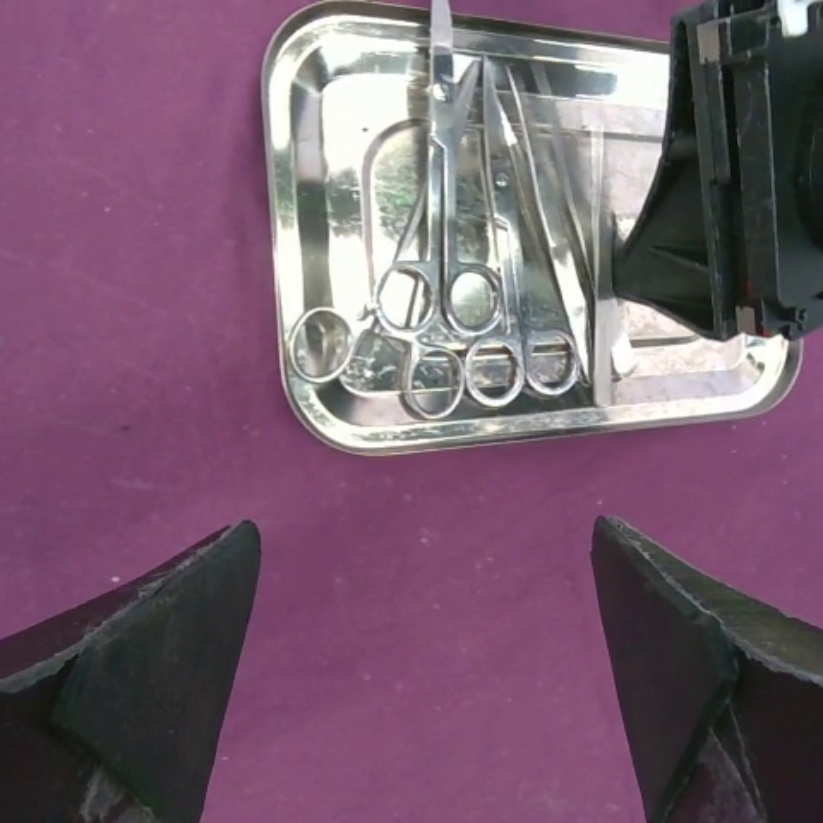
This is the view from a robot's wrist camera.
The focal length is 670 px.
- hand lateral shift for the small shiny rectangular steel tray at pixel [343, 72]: Left by 35 millimetres.
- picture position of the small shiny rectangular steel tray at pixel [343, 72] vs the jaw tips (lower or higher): Higher.
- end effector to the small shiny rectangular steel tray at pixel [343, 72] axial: 180 millimetres.
